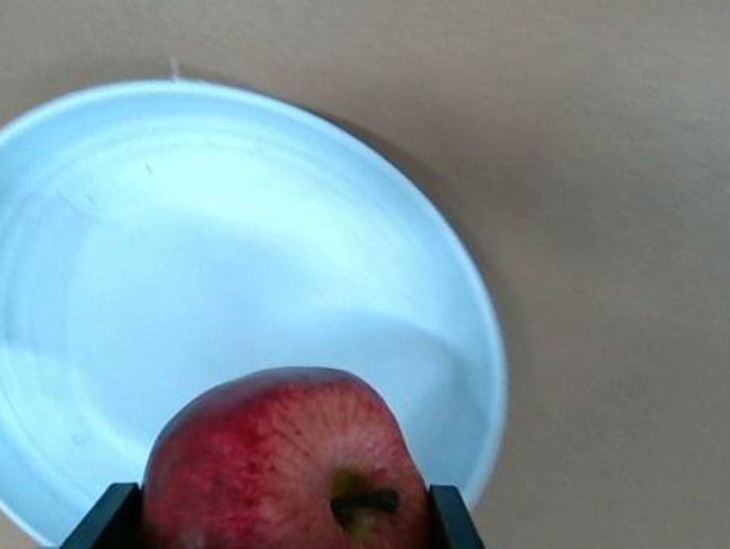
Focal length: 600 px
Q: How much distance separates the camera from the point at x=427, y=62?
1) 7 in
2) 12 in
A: 1) 7 in
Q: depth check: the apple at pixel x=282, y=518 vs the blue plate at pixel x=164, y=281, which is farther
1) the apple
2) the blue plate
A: 2) the blue plate
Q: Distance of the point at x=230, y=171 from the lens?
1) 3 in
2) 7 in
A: 2) 7 in
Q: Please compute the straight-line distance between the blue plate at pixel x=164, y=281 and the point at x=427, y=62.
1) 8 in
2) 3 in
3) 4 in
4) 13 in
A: 3) 4 in
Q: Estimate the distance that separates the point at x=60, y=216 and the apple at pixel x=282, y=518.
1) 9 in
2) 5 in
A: 2) 5 in
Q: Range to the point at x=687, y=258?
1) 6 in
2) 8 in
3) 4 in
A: 2) 8 in
